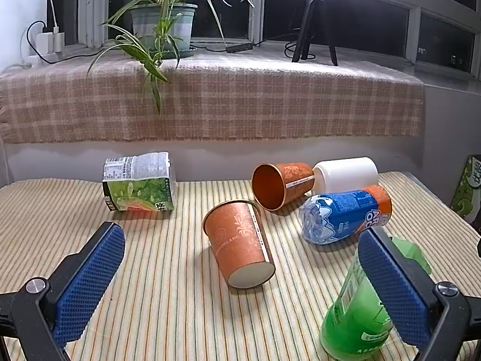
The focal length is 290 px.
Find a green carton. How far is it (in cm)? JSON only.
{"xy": [138, 183], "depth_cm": 36.4}
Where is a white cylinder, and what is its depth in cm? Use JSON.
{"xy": [346, 174], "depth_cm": 41.7}
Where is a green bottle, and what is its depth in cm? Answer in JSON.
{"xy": [360, 312], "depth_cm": 17.5}
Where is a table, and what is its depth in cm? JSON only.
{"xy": [168, 339], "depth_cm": 21.9}
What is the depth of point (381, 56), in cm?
132.4
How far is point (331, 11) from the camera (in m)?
1.222
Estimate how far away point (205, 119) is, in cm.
50.3
